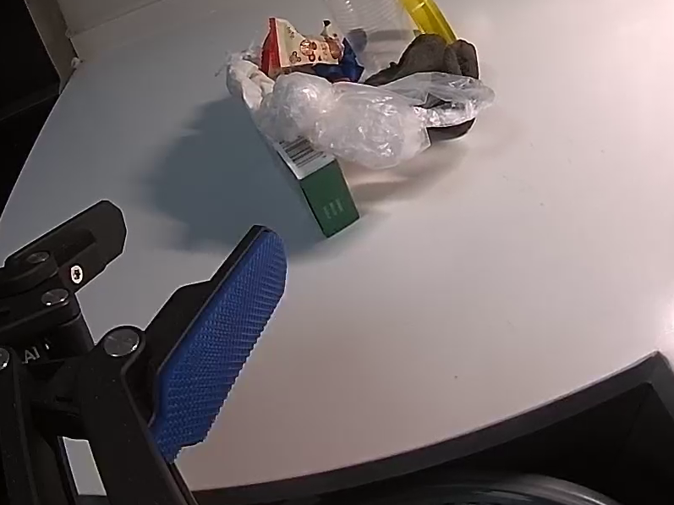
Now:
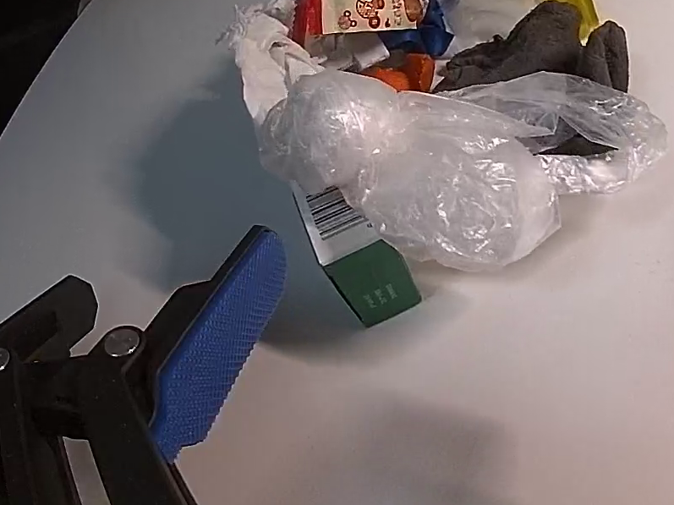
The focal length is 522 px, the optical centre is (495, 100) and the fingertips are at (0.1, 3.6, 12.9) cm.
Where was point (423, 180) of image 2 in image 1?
[350, 119]
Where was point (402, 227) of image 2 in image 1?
[341, 143]
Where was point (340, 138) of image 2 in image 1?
[305, 101]
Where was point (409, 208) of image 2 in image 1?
[344, 134]
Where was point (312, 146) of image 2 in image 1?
[291, 107]
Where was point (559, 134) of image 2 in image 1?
[428, 104]
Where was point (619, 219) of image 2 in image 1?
[479, 157]
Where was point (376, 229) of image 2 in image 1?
[329, 153]
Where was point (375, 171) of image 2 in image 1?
[324, 121]
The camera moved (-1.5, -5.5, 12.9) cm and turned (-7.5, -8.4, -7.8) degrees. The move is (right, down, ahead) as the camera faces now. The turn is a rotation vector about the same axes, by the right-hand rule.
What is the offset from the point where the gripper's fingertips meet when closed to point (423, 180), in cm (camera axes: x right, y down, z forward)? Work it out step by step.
Match in image 1: (350, 119)
Lens distortion: small
Without the rotation = (350, 119) rotated by (7.5, 8.4, 7.8) degrees = (432, 37)
Shift in y = 37 − 180 = -143 px
Pixels from centre = 37 − 100 = -63 px
Depth = (focal length × move down − pixels from centre × move ahead) ÷ shift = (522 × (-5.5) − (-63) × 12.9) ÷ (-143) = (-2871 − (-812.7)) ÷ (-143) = -2058.3 ÷ (-143) = 14.4 cm
Right of the camera = (x − centre x) × depth ÷ focal length = (423 − 495) × 14.4 ÷ 522 = -2.0 cm
Down from the camera = (y − centre y) × depth ÷ focal length = (180 − 100) × 14.4 ÷ 522 = 2.2 cm
Offset = (right, down, depth) − fingertips = (-2.0, 2.2, 14.4) − (0.1, 3.6, 12.9) = (-2.1, -1.4, 1.5) cm
Would closing now pinch that exact spot? no
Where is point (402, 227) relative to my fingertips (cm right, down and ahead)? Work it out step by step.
Match in image 1: (341, 143)
Lens distortion: small
Without the rotation = (341, 143) rotated by (7.5, 8.4, 7.8) degrees = (421, 59)
Shift in y = 59 − 227 = -168 px
Pixels from centre = 59 − 100 = -41 px
Depth = (focal length × move down − pixels from centre × move ahead) ÷ shift = (522 × (-5.5) − (-41) × 12.9) ÷ (-168) = (-2871 − (-528.9)) ÷ (-168) = -2342.1 ÷ (-168) = 13.9 cm
Right of the camera = (x − centre x) × depth ÷ focal length = (402 − 495) × 13.9 ÷ 522 = -2.5 cm
Down from the camera = (y − centre y) × depth ÷ focal length = (227 − 100) × 13.9 ÷ 522 = 3.4 cm
Offset = (right, down, depth) − fingertips = (-2.5, 3.4, 13.9) − (0.1, 3.6, 12.9) = (-2.6, -0.2, 1.0) cm
Would closing now pinch that exact spot? maybe
